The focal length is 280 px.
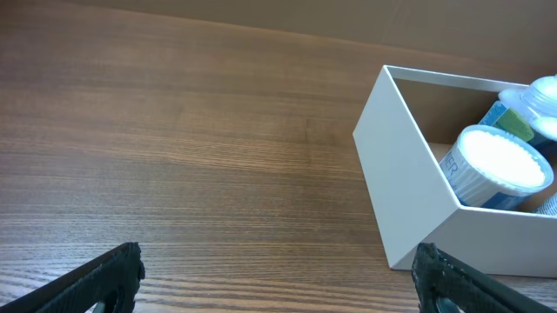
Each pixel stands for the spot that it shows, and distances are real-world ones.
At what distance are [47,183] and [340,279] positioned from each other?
11.13 inches

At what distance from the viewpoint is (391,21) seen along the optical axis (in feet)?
1.861

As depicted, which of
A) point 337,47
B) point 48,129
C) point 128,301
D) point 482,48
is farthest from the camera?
point 482,48

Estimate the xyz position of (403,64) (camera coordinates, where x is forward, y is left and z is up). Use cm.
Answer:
(55.2, -24.3, 18.2)

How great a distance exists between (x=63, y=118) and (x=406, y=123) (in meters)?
0.368

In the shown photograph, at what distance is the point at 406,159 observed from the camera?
0.246 m

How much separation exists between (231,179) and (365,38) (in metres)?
0.466

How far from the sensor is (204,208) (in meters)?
0.270

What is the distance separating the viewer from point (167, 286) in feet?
0.716

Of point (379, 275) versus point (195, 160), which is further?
point (195, 160)

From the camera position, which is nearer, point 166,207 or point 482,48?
point 166,207

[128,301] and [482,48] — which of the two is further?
[482,48]

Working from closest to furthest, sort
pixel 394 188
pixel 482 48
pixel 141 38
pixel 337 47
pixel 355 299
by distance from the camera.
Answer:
1. pixel 355 299
2. pixel 394 188
3. pixel 141 38
4. pixel 337 47
5. pixel 482 48

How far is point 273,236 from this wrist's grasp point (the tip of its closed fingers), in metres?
0.170

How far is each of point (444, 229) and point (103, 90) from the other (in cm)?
41.0

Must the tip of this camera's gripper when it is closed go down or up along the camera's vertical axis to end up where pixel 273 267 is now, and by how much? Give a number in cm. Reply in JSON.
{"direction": "down", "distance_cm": 6.0}

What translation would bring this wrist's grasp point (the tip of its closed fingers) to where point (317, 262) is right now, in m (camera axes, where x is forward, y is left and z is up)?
(0.154, -0.034, -0.059)

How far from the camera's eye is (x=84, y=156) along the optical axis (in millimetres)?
290

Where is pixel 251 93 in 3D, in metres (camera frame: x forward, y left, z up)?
(0.410, 0.041, 0.093)

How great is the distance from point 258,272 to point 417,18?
0.580m

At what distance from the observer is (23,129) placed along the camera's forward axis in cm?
30.2

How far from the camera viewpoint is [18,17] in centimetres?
46.0

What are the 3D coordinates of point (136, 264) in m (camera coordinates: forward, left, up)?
(0.092, 0.047, -0.035)

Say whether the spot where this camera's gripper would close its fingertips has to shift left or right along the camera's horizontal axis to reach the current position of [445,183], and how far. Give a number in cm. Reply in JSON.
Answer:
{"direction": "right", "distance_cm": 11.7}

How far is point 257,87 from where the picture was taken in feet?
1.388

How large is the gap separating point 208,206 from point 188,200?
0.021 meters

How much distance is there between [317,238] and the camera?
266mm
